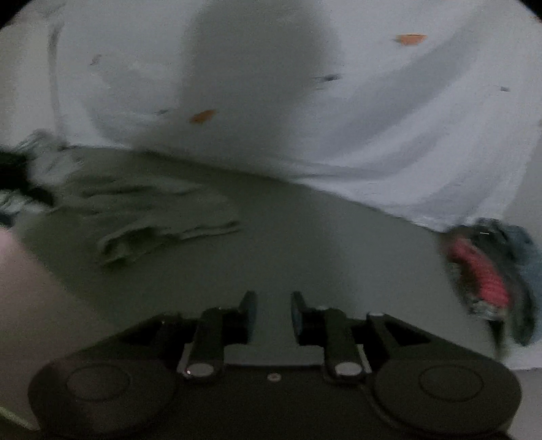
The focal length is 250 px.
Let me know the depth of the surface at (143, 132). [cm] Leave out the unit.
64.2
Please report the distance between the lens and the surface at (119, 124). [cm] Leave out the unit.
63.3
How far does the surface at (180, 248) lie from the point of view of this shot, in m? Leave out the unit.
0.395
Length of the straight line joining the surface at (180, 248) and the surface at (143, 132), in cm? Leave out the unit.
48.4
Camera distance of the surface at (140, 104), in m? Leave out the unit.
0.590
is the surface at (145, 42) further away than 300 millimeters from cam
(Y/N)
Y.
